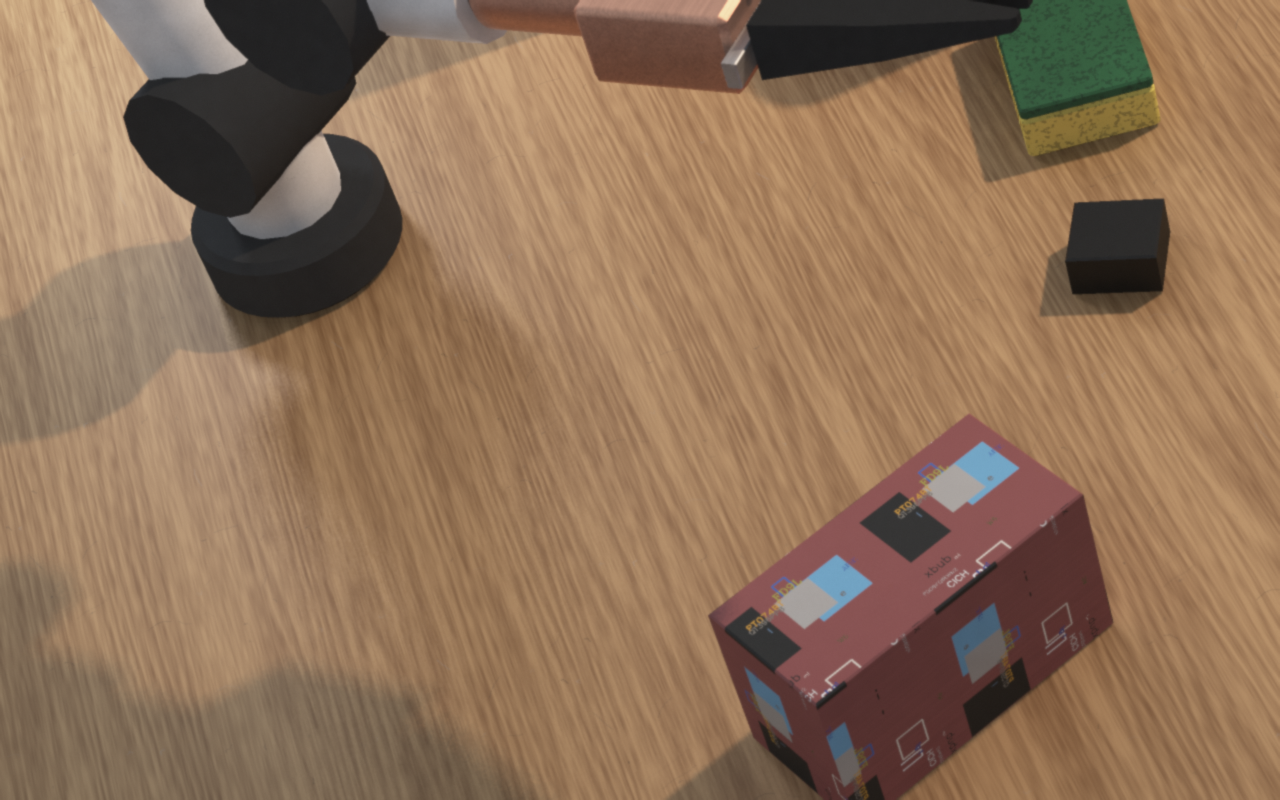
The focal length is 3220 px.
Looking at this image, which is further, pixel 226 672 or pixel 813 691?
pixel 226 672

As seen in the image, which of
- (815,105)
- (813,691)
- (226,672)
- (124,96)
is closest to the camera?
(813,691)

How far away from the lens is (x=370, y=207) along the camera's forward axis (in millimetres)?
1453

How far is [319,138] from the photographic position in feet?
4.74

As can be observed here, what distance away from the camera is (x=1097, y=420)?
1.30m

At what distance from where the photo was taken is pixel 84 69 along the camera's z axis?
5.371 ft

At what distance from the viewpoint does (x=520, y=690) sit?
127.7cm

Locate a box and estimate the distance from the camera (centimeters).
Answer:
(915, 616), 115.1 centimeters

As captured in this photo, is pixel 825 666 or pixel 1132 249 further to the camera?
pixel 1132 249

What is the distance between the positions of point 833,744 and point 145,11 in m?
0.46

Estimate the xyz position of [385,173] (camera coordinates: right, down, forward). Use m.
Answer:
(-0.117, -0.104, 1.477)

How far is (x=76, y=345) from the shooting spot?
4.889ft

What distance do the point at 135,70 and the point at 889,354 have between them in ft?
1.56

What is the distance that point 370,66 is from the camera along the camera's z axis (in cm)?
157.9

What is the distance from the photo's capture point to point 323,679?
1.31 m

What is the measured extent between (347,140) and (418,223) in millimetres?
50

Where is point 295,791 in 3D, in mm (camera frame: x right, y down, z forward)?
(-136, 154, 1270)

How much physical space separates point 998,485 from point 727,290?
0.25 m
